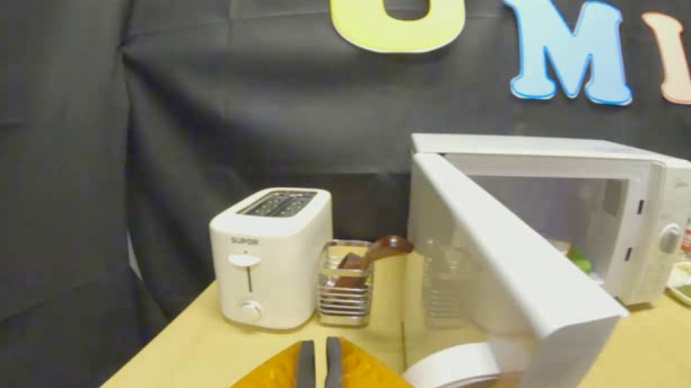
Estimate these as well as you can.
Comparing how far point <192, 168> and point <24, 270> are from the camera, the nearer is point <24, 270>.
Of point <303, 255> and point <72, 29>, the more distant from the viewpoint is point <72, 29>.
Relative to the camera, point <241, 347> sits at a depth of 415 millimetres.
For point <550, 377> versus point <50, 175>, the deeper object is point <50, 175>.
